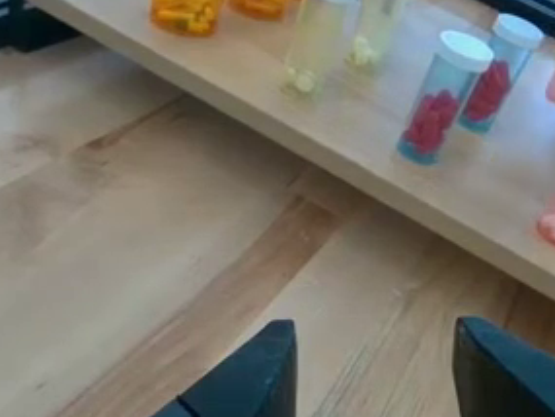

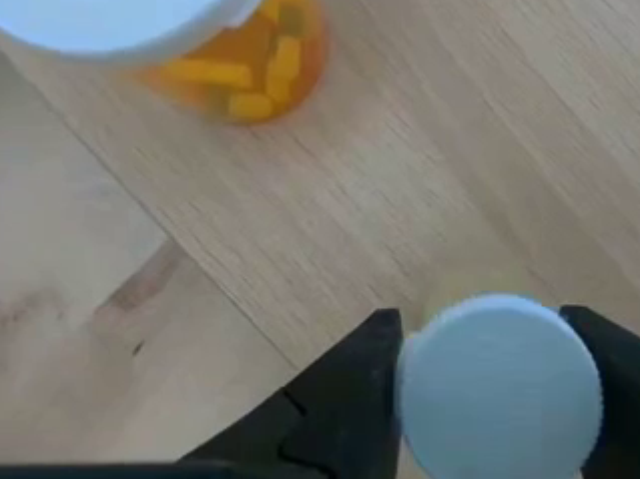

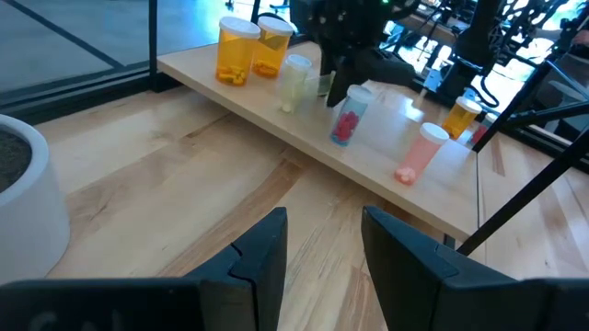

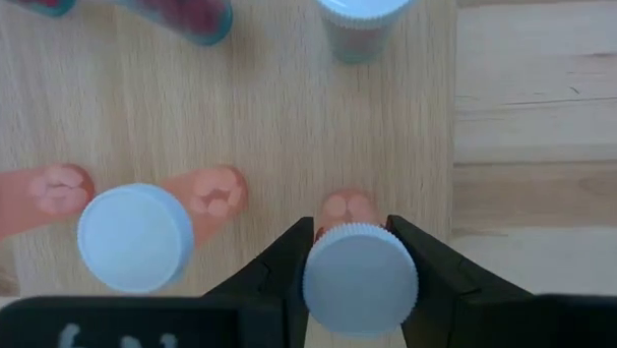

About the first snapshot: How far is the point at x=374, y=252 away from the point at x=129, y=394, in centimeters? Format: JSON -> {"value_cm": 14.3}
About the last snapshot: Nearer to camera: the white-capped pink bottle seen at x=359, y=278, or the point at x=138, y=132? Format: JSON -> {"value": "white-capped pink bottle seen at x=359, y=278"}
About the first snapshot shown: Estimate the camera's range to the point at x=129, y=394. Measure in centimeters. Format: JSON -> {"value_cm": 22.2}
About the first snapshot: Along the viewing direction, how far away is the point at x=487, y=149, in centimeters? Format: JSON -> {"value_cm": 34.1}
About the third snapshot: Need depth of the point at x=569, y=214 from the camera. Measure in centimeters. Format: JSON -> {"value_cm": 45.9}
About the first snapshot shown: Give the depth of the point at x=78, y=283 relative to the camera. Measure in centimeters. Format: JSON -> {"value_cm": 25.5}
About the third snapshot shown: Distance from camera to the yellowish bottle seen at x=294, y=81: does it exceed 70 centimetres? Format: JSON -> {"value": false}
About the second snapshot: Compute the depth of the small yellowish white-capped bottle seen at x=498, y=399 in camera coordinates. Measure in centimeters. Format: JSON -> {"value_cm": 8.0}
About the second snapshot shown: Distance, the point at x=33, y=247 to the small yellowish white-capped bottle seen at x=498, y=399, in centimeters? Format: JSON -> {"value_cm": 16.4}
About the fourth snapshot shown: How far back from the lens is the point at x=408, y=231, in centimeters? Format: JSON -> {"value_cm": 9.1}
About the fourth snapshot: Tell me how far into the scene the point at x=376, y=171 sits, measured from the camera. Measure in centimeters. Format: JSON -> {"value_cm": 13.5}
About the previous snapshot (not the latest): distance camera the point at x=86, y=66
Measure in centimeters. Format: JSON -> {"value_cm": 190.0}
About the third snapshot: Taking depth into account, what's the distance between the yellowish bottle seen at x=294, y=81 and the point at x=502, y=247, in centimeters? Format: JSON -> {"value_cm": 31.1}
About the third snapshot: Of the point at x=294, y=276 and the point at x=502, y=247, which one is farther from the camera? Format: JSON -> {"value": "point at x=502, y=247"}
